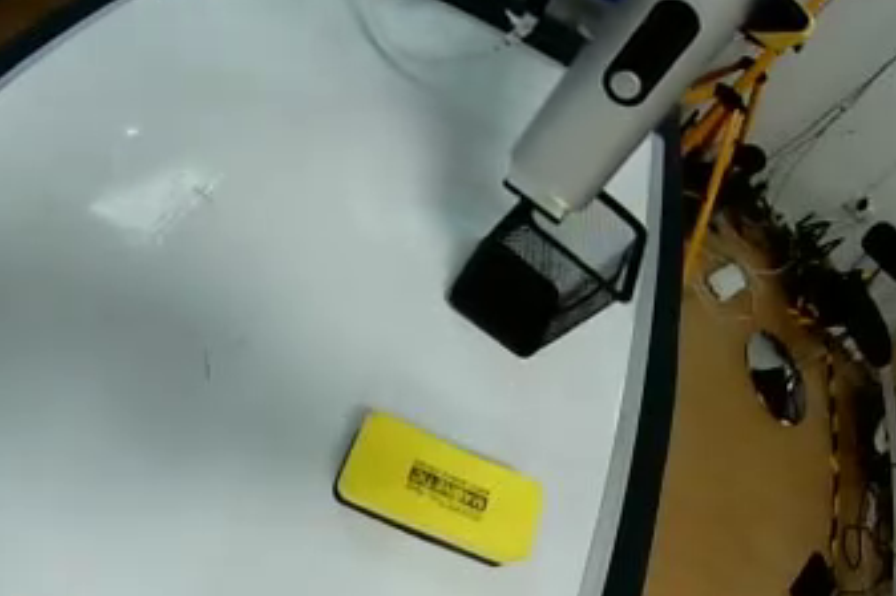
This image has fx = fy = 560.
* **the eraser at column 442, row 488 width, estimated:** 5.2 centimeters
* **the eraser at column 442, row 488 tip-to-tip length:** 11.1 centimeters
